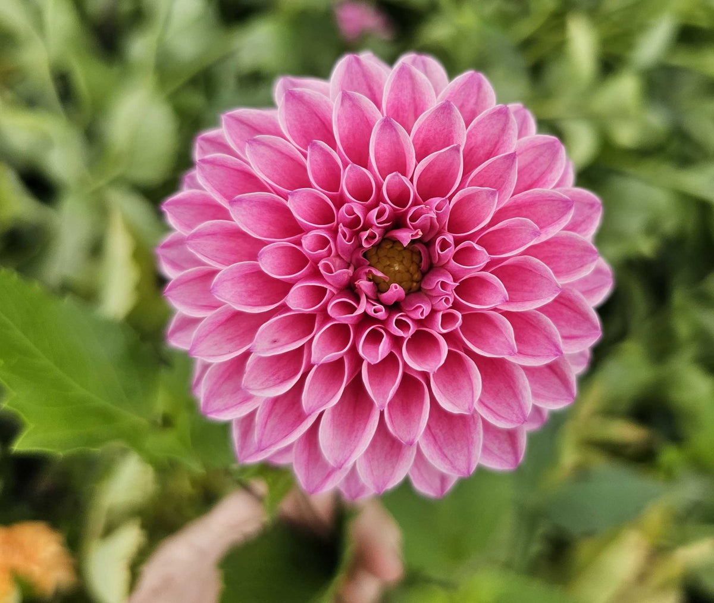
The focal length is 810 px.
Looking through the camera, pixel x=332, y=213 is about 18.5 centimetres away.
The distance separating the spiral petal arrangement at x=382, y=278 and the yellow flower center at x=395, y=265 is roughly 0.5 centimetres.
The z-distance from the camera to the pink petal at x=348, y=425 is 18.0 centimetres.
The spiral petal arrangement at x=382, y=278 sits 19.2 centimetres from the camera.
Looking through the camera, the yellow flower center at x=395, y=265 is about 19.3 centimetres away.
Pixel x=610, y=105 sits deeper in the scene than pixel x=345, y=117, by 10.6 centimetres.
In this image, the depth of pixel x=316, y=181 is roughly 18.1 centimetres.
